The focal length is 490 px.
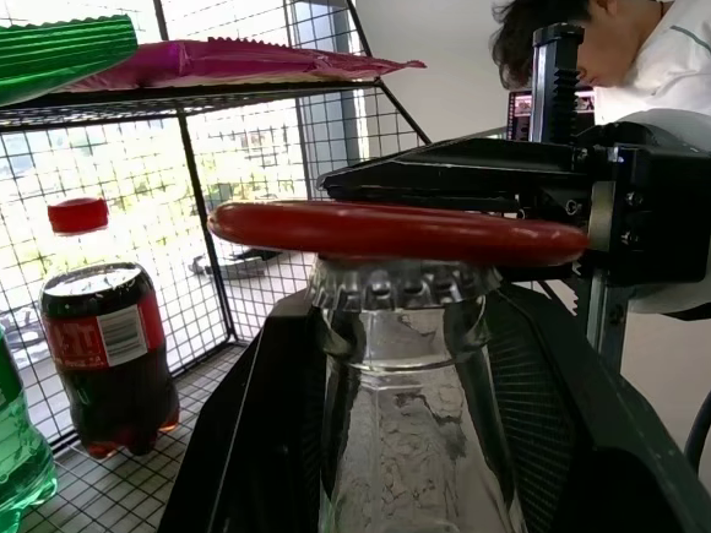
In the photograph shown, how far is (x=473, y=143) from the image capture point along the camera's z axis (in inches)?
4.43

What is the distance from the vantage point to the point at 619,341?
0.137 meters

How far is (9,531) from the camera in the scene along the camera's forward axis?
251 millimetres

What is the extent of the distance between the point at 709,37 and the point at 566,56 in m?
0.969

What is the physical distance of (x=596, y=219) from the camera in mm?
118

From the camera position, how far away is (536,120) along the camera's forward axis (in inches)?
5.56

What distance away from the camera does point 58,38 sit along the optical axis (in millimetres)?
118

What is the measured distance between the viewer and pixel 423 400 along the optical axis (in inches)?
2.93

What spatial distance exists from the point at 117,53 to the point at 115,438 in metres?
0.252

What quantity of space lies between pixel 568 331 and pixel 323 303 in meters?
0.037

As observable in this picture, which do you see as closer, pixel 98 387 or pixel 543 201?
pixel 543 201

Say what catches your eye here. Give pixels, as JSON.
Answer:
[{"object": "small clear glass bottle", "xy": [411, 436]}]

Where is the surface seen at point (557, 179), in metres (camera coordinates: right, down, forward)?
(0.050, -0.022, 0.118)

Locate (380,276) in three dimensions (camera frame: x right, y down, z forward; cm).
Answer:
(0.4, 0.1, 7.0)

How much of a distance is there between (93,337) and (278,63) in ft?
0.632

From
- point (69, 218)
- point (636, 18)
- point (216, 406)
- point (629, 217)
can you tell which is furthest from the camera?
point (636, 18)

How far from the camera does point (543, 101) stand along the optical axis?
138mm
